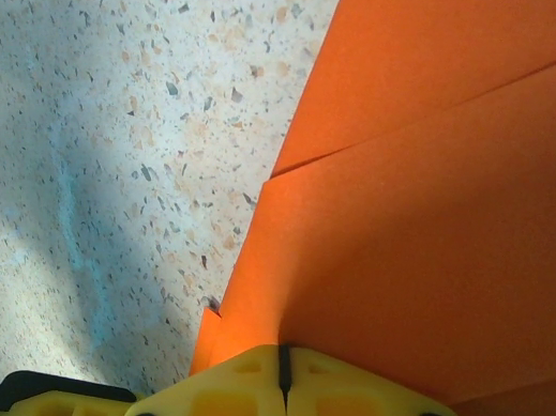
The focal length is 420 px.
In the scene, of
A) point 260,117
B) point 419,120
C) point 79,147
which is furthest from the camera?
point 79,147

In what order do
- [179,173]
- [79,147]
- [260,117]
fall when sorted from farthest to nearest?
[79,147] → [179,173] → [260,117]

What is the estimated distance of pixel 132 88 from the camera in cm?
10.8

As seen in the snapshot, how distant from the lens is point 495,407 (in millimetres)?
64

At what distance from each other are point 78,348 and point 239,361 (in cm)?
14.0

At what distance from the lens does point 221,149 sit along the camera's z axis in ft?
0.300

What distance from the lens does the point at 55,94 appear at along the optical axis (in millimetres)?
138

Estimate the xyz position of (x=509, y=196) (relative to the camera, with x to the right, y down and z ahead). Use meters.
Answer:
(0.031, -0.002, 0.055)

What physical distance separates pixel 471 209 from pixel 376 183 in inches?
0.59

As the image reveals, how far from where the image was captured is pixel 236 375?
0.075m

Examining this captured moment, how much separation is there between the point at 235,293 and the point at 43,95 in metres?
0.103

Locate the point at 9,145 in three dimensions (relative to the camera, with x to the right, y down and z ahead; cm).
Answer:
(-11.6, -2.7, 18.1)

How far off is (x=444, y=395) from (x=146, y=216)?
87 mm

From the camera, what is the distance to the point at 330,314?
3.17 inches

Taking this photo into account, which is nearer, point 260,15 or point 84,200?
point 260,15

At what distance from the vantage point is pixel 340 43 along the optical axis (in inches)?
2.60

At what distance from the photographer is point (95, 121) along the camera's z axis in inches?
4.90

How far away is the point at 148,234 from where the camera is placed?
121 mm

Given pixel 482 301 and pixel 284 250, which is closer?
pixel 482 301

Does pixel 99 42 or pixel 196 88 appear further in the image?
pixel 99 42

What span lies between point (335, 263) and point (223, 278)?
0.036m

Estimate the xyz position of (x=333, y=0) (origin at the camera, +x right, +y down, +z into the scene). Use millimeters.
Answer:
(9, -32, 65)

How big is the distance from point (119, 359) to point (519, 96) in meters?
0.158
